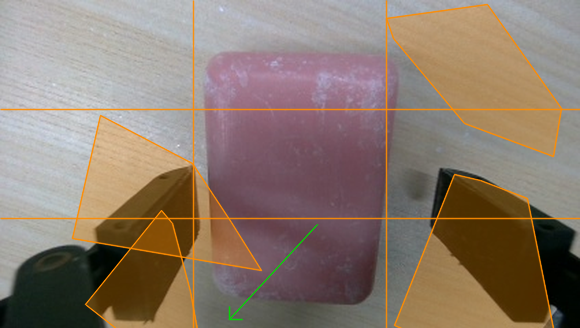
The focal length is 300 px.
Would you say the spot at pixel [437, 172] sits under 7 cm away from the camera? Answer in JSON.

{"estimate": false}

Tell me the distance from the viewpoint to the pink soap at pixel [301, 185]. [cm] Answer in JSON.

{"estimate_cm": 8.7}

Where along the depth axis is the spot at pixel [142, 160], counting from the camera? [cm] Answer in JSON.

{"estimate_cm": 11.8}

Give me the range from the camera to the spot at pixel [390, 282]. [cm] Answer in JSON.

{"estimate_cm": 12.7}

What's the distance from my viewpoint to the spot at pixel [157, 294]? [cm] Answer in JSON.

{"estimate_cm": 6.8}

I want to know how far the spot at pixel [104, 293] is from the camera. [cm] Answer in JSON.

{"estimate_cm": 6.0}

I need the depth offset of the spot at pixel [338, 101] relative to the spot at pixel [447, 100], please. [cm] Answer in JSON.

{"estimate_cm": -2.5}

